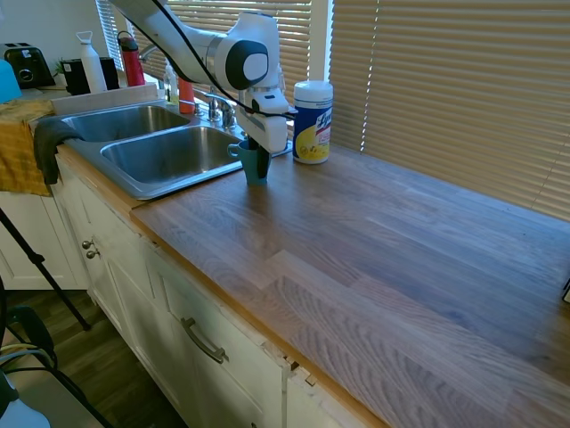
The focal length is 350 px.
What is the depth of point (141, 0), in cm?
43.6
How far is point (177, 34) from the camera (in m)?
0.62
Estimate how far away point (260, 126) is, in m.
0.75
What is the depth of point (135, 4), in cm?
44.1
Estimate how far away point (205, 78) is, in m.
0.64
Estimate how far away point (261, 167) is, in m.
0.82
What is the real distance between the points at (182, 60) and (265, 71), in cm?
15.4
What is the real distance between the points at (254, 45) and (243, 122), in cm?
23.1
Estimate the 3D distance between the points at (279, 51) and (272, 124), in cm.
14.3
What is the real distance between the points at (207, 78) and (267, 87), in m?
0.13
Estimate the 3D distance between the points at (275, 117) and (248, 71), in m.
0.11
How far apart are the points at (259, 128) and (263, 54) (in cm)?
15.8
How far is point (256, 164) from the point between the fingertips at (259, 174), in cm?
2.6
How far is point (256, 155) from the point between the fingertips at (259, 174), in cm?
4.6
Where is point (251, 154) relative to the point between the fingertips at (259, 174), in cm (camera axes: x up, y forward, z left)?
4.6, -1.3, 1.8
